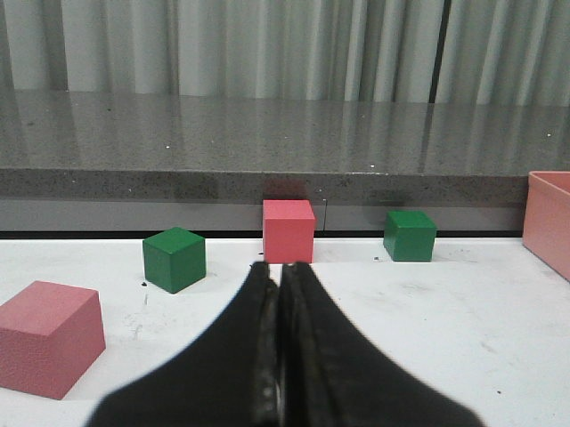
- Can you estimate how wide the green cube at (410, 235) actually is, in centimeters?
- Best guess: 6.2 cm.
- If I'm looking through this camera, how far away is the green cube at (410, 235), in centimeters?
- 53.6 cm from the camera.
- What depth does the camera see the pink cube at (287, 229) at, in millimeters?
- The pink cube at (287, 229) sits about 514 mm away.
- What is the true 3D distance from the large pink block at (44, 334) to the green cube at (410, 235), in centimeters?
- 39.6 cm or so.
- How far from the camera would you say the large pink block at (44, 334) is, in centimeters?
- Maybe 30.9 cm.
